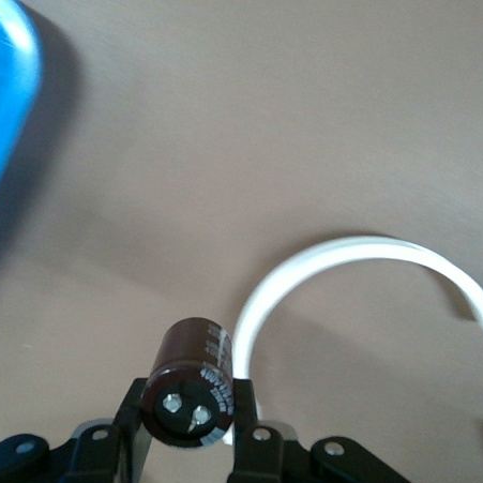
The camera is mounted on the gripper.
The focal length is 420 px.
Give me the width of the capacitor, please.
3 centimeters

